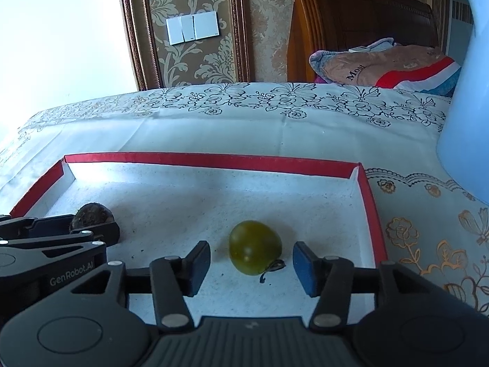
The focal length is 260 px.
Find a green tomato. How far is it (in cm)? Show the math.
Position in the image: (255, 246)
Opposite edges: (233, 264), (270, 228)
Size in the image = sqrt((270 - 233)^2 + (264 - 228)^2) = 52 px
Real size ≈ 3.3 cm
Depth = focal length * real size / size in the image = 260 * 3.3 / 52 = 16.5 cm
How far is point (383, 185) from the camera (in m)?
0.224
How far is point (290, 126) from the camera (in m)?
0.321
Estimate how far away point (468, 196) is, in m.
0.201
